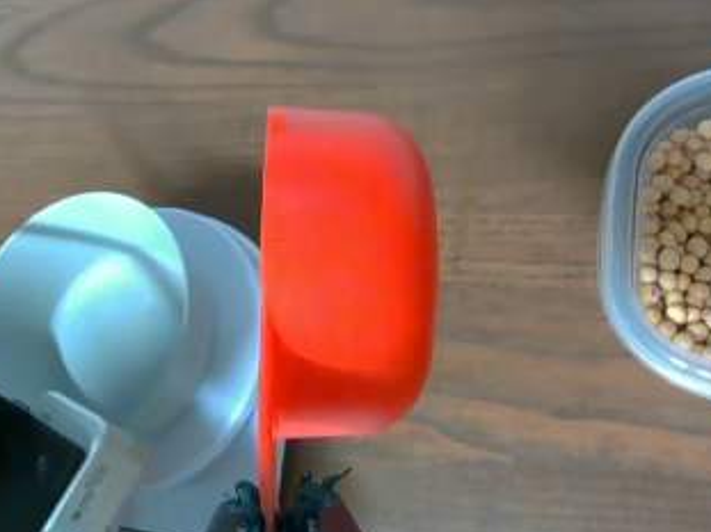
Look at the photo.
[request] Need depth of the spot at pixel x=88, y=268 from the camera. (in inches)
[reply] 14.2
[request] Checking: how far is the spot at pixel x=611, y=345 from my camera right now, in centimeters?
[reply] 32.7
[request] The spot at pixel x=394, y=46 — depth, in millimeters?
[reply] 412
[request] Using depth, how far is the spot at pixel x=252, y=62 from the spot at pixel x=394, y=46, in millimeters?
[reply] 85
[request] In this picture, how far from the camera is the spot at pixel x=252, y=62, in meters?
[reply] 0.437
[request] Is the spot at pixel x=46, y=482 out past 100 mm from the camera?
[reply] Yes.
